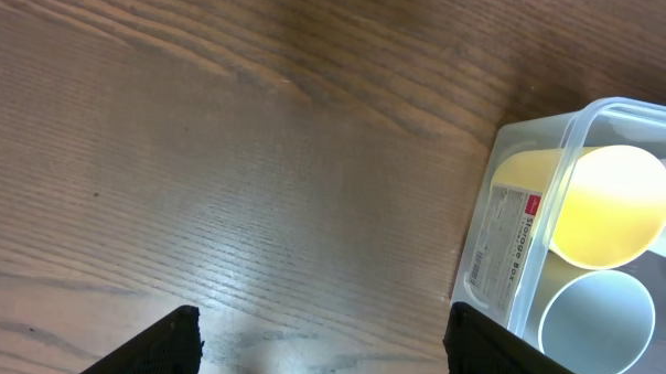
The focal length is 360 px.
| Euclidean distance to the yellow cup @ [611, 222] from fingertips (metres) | 0.231 |
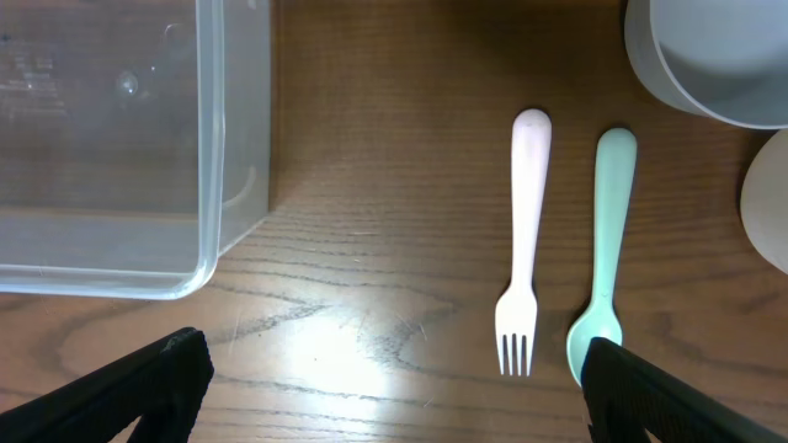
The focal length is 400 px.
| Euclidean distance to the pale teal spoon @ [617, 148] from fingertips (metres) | 0.199 |
